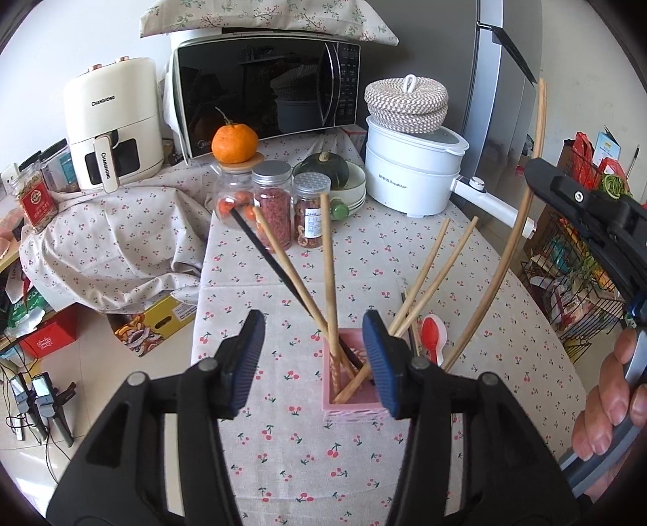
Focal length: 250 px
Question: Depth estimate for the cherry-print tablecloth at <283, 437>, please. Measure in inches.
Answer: 8.5 inches

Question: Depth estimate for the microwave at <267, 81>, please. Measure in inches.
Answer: 17.0 inches

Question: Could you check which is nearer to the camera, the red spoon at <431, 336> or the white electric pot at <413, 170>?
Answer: The red spoon

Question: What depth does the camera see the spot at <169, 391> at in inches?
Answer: 2.6 inches

